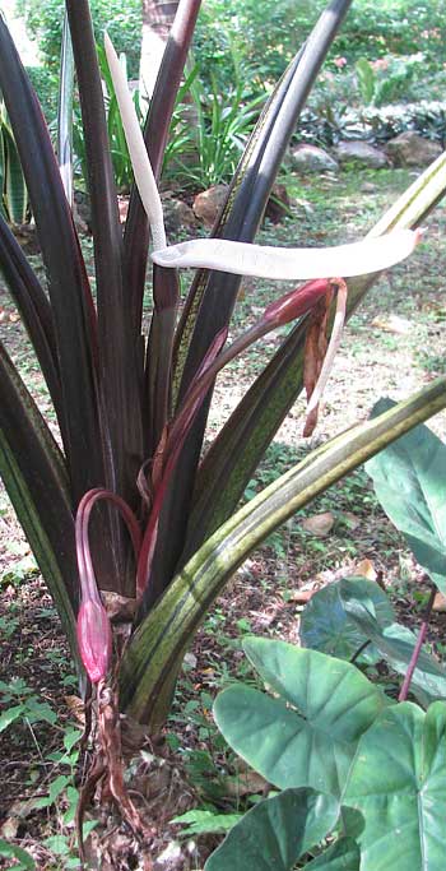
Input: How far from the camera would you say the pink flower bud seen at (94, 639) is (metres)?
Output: It's 1.13m away.
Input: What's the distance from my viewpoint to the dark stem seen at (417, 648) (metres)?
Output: 1.46m or so.
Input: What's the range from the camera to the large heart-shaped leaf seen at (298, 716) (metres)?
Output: 1.32m.
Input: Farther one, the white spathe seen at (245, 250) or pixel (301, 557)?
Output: Pixel (301, 557) is more distant.
